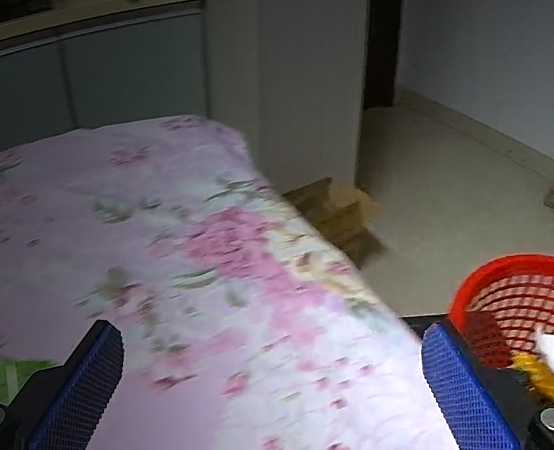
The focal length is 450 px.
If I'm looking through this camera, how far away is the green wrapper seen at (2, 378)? The camera is 19.4 cm from the green wrapper seen at (2, 378).
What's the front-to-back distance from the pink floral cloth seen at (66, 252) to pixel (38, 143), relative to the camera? by 14.8 cm
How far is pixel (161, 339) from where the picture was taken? 25.4 cm.
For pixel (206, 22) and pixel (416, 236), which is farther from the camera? Pixel (416, 236) is further away.
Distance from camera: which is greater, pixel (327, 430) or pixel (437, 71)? Pixel (437, 71) is farther.
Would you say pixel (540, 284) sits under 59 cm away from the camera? Yes
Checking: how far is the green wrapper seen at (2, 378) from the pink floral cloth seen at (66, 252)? Approximately 13.6 cm.
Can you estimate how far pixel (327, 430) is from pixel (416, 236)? Roughly 130.4 cm in a straight line.
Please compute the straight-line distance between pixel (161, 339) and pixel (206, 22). I'd say 101.9 cm.
